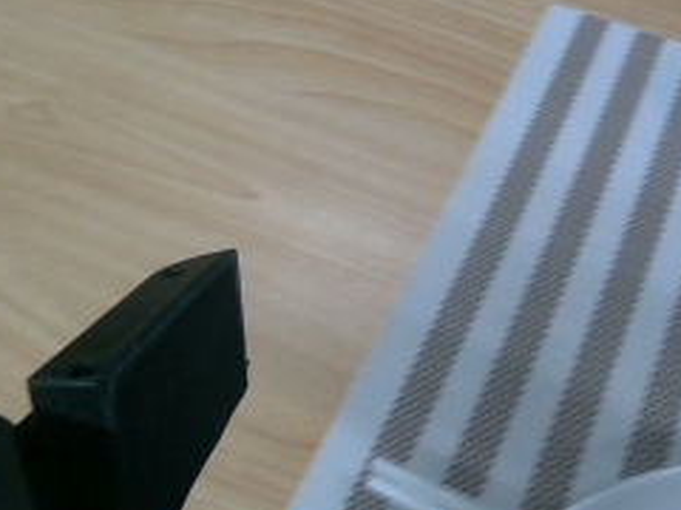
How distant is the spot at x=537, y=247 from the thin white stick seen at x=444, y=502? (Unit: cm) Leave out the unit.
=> 9.0
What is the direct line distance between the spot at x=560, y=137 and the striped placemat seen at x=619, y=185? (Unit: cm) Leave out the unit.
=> 2.8
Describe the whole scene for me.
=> A light wood-grain surface fills much of the view, with a striped mat lying at an angle on the right. At the bottom right, the rim of a pale dish and the end of a thin white object show at the edge of the photo. A dark gripper part reaches in from the bottom left.
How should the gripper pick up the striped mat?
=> Move anything resting on it out of the way first, then pinch it gently by an edge, since it lies flat.
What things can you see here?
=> A striped placemat, part of a white rounded dish, a thin white object, a wooden surface and a black gripper part are in view.
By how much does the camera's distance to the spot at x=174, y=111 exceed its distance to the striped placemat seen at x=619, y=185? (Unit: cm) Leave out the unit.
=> 4.6
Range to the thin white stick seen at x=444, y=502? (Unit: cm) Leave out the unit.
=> 15.2
